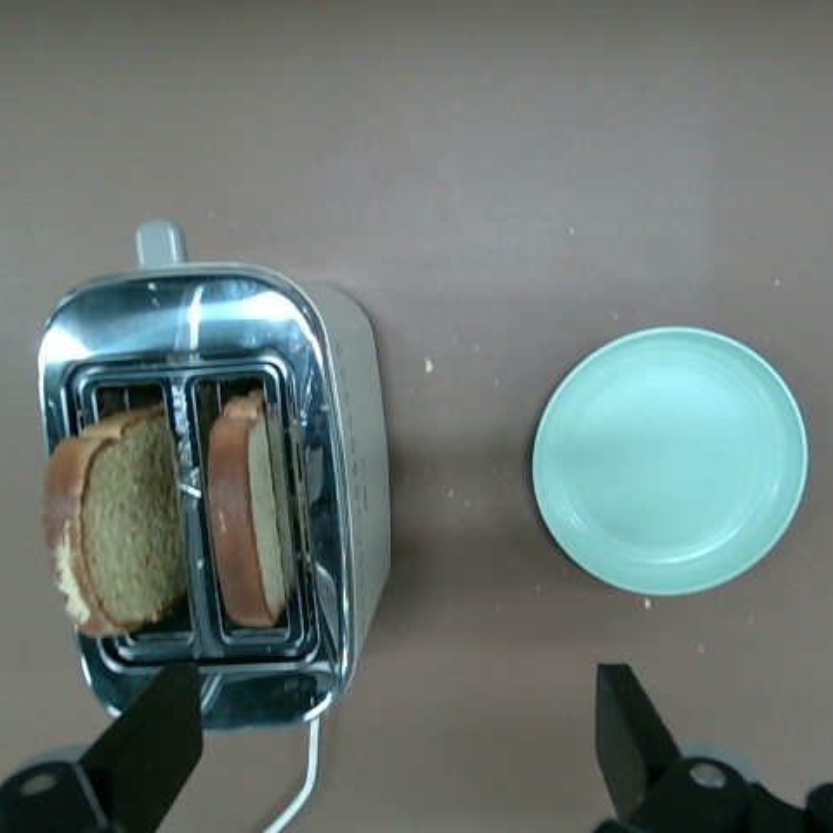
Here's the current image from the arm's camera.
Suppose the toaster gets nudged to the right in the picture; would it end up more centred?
Yes

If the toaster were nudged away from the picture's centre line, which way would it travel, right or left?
Left

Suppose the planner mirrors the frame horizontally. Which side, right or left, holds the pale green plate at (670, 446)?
Left

